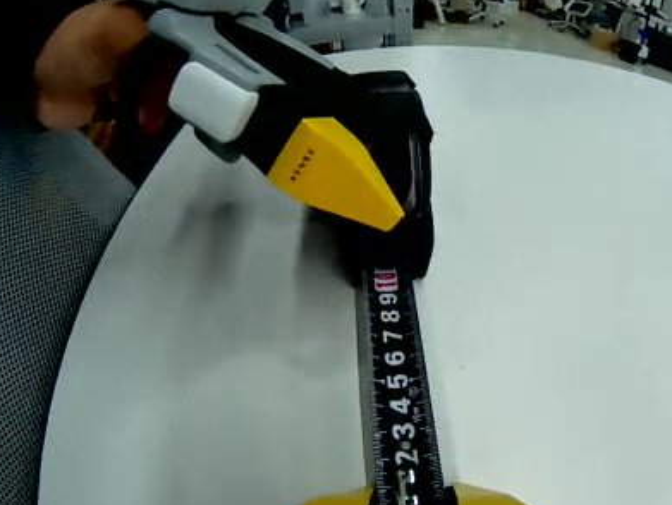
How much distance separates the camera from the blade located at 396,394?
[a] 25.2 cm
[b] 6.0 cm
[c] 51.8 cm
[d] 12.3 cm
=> d
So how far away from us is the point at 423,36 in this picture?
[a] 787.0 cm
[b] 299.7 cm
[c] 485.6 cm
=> b
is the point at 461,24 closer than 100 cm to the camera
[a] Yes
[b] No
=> b
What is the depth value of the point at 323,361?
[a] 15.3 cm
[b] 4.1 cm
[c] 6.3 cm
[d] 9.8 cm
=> a
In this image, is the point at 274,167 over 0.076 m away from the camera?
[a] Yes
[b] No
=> a
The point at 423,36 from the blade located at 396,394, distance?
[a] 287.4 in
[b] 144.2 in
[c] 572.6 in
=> b
